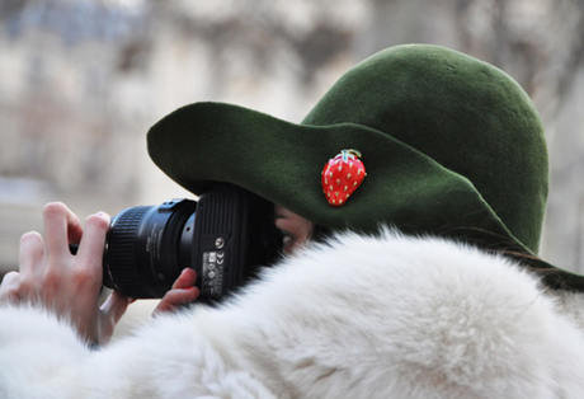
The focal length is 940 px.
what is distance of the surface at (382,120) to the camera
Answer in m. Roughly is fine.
The depth is 0.76 m.
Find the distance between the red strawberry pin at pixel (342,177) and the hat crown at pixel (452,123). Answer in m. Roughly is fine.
About 0.11 m, straight-line.
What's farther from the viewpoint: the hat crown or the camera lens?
The camera lens is more distant.
